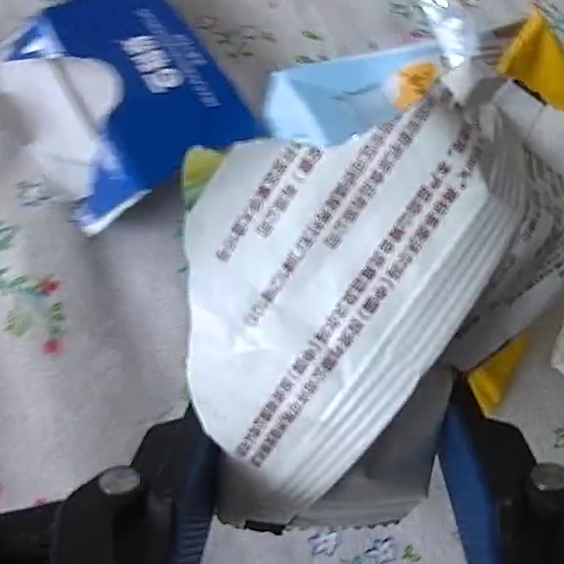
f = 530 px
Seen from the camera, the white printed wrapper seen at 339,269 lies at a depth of 8 cm.
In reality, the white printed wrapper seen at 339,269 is 5 cm wide.
